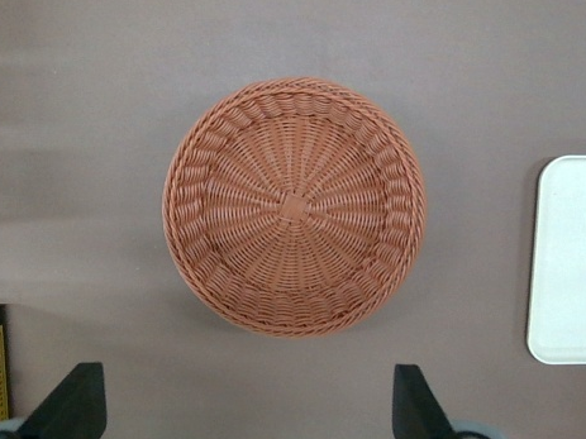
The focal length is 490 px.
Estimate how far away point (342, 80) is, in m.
0.579
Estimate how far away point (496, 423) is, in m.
0.643
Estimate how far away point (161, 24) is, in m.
0.571
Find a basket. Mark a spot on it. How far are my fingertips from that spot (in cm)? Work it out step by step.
Where the fingertips would meet: at (253, 371), depth ≈ 16.3 cm
Basket: at (295, 200), depth ≈ 58.6 cm
Forward = object depth − fingertip depth = 58.6 − 16.3 = 42.3 cm
Right of the fingertips ≈ 1.9 cm
Down from the fingertips ≈ -6.9 cm
Distance = √(forward² + right² + down²) = √(42.3² + 1.9² + (-6.9)²) = 42.9 cm
